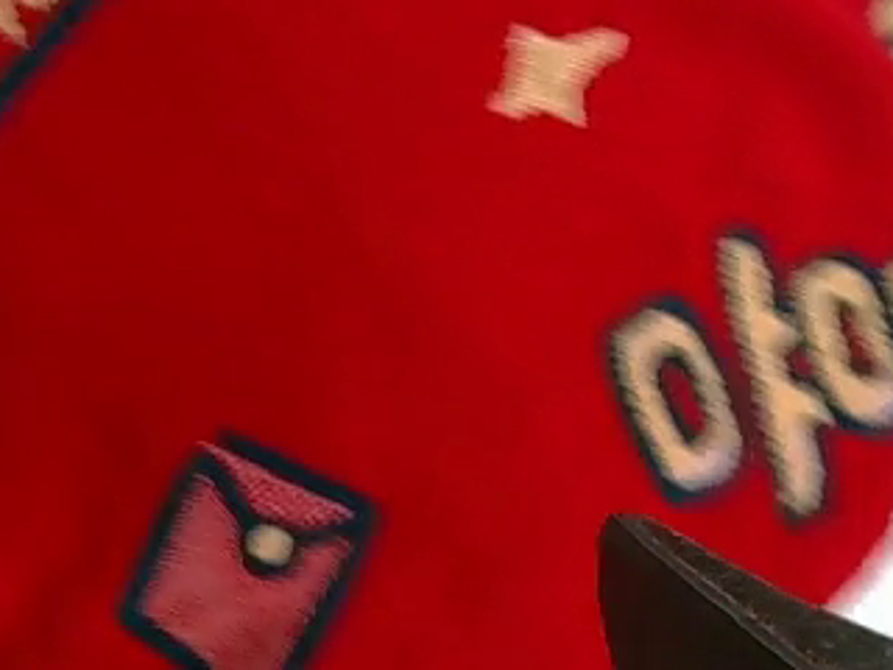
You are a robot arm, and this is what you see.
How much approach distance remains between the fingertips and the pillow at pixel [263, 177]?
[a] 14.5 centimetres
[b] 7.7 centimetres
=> [b]
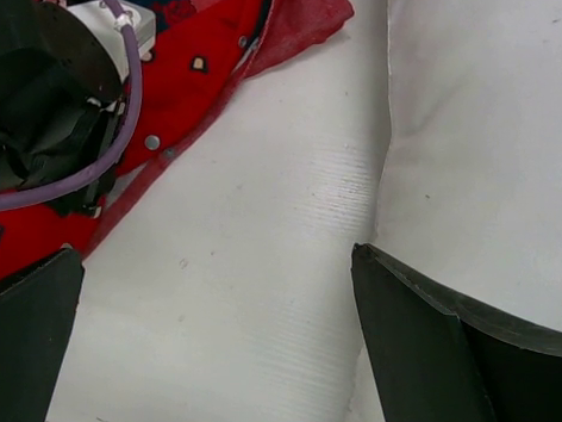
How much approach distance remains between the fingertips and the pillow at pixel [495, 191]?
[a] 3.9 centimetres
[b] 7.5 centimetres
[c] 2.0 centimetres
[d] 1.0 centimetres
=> [b]
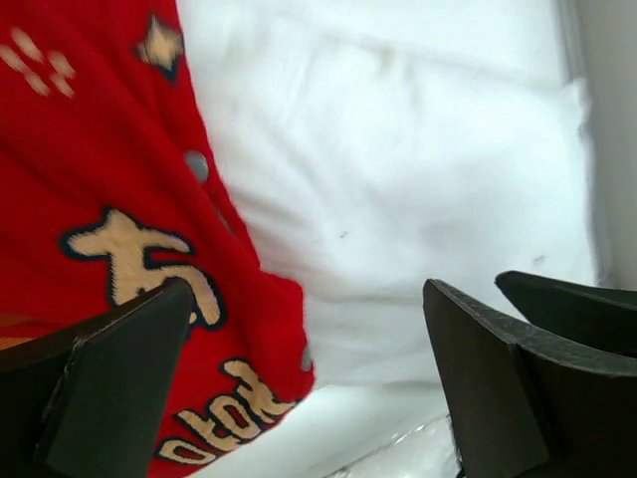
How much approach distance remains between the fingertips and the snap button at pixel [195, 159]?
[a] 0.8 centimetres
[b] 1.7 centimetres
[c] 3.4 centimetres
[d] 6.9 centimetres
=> [d]
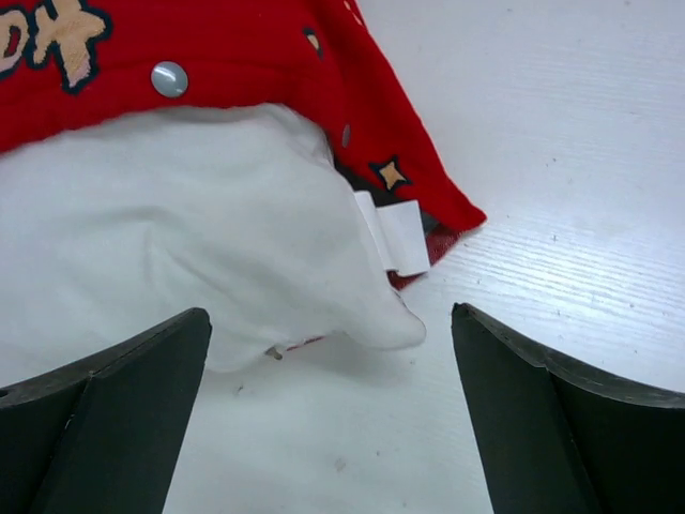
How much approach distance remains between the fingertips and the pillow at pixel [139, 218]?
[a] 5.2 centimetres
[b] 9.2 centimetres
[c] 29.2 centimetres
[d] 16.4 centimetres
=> [a]
